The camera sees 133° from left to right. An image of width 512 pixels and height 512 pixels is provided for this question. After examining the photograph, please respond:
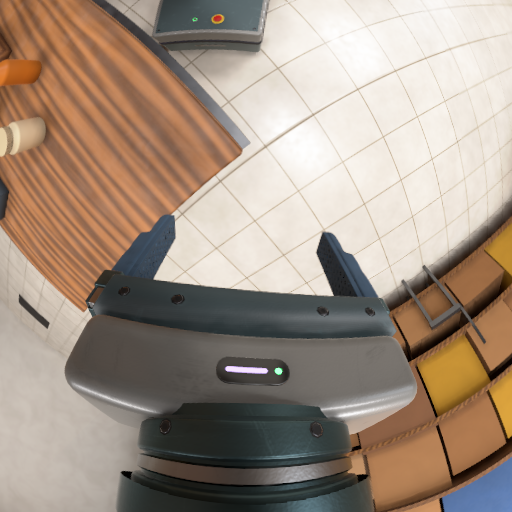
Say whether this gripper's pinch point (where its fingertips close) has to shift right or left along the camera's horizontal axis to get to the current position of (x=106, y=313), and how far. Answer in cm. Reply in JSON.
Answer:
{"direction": "left", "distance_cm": 4.4}

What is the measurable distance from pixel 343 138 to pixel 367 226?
578 mm

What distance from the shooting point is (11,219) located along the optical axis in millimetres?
354

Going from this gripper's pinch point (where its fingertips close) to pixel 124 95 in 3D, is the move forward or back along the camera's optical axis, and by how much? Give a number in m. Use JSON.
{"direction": "forward", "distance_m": 0.093}

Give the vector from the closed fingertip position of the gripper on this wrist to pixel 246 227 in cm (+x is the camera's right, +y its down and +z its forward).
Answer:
(-4.9, -14.9, 110.8)

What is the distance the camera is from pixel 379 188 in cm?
112.9

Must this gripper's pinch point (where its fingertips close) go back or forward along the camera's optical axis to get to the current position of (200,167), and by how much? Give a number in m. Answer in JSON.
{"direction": "forward", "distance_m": 0.179}

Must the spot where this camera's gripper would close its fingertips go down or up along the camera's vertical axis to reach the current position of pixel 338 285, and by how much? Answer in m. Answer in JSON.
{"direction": "down", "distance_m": 0.034}

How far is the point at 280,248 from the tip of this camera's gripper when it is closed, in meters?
1.203

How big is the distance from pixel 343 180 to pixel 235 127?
2.984ft

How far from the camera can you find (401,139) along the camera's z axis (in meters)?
0.950

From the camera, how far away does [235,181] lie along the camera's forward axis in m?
1.116

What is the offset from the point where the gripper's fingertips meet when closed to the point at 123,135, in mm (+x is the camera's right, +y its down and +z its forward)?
(-227, -195, 134)

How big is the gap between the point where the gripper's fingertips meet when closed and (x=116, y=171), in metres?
0.337

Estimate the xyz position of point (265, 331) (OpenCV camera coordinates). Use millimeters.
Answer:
(3, 23, 64)

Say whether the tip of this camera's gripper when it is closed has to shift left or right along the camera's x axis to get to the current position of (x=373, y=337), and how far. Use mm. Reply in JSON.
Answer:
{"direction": "right", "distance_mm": 47}

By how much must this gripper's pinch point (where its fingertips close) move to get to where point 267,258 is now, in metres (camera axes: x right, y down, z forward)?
(0.079, 0.032, 1.232)

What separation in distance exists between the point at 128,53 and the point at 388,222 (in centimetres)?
151.1

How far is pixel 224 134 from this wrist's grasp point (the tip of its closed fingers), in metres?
0.237

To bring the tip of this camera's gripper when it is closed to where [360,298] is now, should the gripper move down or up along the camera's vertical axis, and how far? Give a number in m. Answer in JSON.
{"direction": "down", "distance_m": 0.034}
